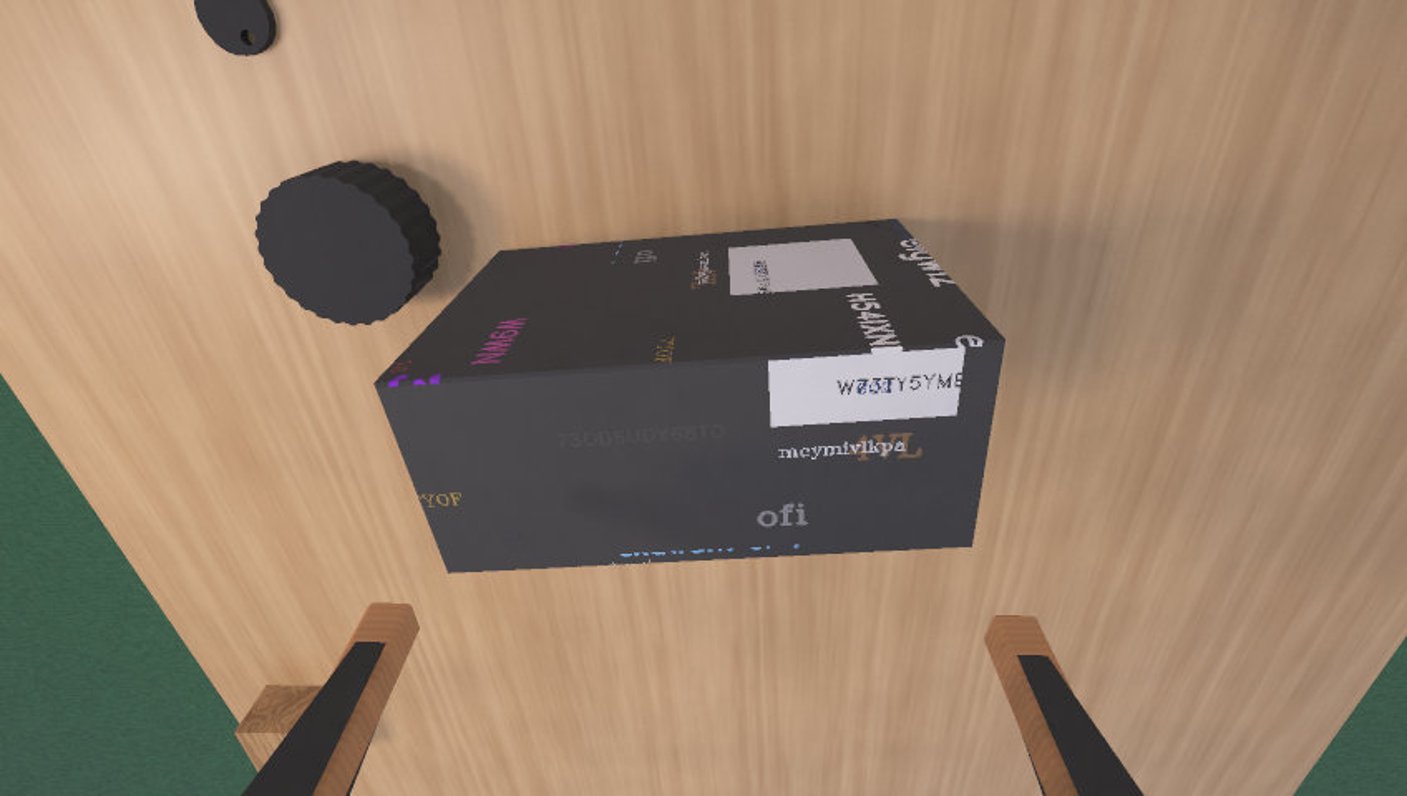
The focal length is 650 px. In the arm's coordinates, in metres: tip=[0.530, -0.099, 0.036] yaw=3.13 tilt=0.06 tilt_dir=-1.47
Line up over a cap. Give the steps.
Cap: pixel (349, 241)
Spot straight below the gripper: (705, 486)
Gap right in the image ≈ -0.111 m
Gap up in the image ≈ 0.035 m
Image right, in the arm's axes = (cos(yaw), sin(yaw)) = (cos(3.13), sin(3.13)) = (-1.000, 0.012)
Image up, in the arm's axes = (-sin(yaw), cos(yaw)) = (-0.012, -1.000)
Move = gap right × image right + gap up × image up = -0.111 × (-1.000, 0.012) + 0.035 × (-0.012, -1.000) = (0.111, -0.036) m
Target = tip + move = (0.530, -0.099) + (0.111, -0.036) = (0.641, -0.135) m
Length of the move = √(0.111² + (-0.036)²) = 0.117 m
Already lined up (within 0.02 m)? 0.117 ≥ 0.02, so no
